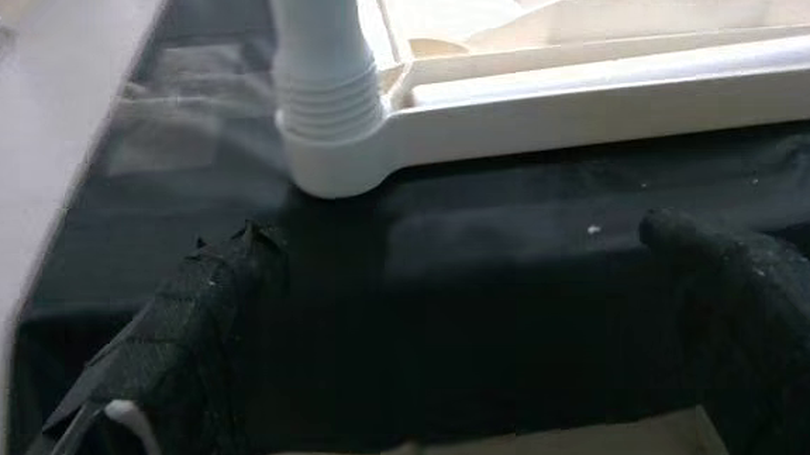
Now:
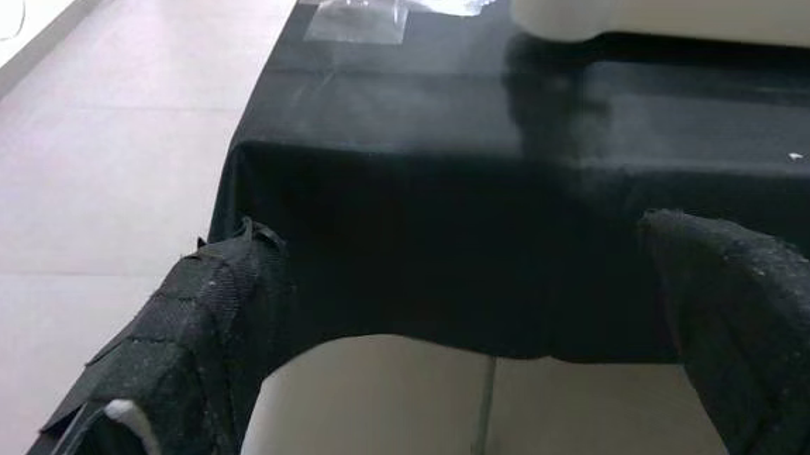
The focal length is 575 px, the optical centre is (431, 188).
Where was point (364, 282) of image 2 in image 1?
hidden
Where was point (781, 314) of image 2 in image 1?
on the gripper
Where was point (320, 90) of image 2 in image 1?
[122, 240]
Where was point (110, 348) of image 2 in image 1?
on the gripper
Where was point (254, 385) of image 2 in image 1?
on the gripper
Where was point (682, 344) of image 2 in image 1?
on the gripper
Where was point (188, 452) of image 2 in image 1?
on the gripper
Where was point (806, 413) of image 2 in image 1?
on the gripper
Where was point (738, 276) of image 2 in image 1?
on the gripper
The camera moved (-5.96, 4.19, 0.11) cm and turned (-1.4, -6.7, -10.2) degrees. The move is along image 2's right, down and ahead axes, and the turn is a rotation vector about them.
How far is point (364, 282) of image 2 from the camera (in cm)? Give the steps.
Match in image 1: hidden, so can't triangulate
Estimated depth ≈ 27.7 cm
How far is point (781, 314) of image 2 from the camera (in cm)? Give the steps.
Match in image 1: it moves with the camera, so can't triangulate
Estimated depth ≈ 6.8 cm
